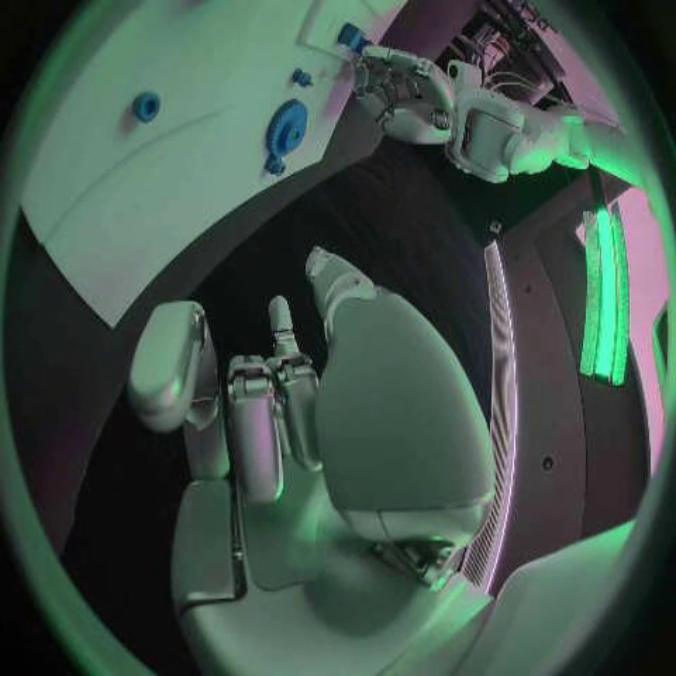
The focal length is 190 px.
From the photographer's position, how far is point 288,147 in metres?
0.175

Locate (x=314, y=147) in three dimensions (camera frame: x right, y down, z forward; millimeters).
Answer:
(-31, -260, 260)

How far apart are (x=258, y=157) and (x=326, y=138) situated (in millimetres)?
163

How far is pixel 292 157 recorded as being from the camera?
0.232 metres

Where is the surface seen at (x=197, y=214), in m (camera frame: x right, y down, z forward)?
(-0.139, -0.102, 0.151)

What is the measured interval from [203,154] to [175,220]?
55mm

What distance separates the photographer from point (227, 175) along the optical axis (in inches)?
6.01

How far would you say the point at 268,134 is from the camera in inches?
6.23

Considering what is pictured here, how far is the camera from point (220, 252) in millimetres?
246

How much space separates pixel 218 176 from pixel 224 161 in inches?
0.57

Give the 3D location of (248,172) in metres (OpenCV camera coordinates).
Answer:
(-0.099, -0.156, 0.178)

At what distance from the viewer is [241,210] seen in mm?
232

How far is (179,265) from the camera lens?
0.583ft

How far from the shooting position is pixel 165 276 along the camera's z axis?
6.37 inches

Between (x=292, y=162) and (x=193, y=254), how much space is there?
183 mm

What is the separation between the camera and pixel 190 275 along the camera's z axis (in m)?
0.209
